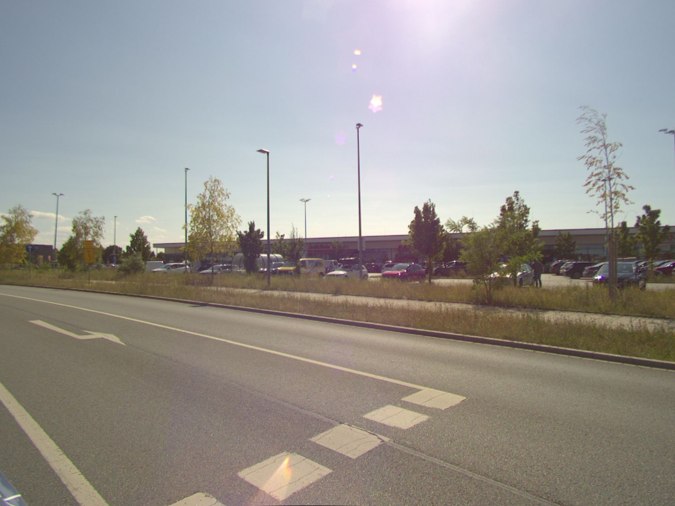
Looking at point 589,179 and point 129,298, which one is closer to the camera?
point 589,179

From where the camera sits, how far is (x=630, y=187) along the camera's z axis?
14326 millimetres

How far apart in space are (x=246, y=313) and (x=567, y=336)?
8671 mm

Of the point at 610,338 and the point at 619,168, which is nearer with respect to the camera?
the point at 610,338

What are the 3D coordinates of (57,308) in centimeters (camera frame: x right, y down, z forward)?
(-934, 179, 1350)

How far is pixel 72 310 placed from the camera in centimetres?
1250

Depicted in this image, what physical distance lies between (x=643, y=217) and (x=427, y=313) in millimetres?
33446

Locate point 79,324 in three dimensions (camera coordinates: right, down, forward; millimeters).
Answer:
(-6098, 1644, 9599)

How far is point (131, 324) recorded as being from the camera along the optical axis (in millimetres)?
9706

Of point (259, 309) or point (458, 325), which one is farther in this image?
point (259, 309)

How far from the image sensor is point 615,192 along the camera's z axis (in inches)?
544

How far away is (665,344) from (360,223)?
2106cm

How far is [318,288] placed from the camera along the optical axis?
66.0 ft

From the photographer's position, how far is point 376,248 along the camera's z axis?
78.3 metres

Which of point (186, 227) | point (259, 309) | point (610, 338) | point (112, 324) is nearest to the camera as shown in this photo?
point (610, 338)

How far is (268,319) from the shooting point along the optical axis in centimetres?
1153

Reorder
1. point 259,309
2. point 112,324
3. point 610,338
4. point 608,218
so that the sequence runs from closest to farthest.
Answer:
point 610,338
point 112,324
point 259,309
point 608,218

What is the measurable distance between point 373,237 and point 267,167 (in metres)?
52.8

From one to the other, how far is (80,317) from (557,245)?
216 feet

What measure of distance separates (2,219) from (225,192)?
34.6 m

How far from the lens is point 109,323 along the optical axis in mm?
9771

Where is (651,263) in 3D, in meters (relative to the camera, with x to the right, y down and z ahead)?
(24.98, 0.80, 35.23)

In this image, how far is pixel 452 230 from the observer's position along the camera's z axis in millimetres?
15609
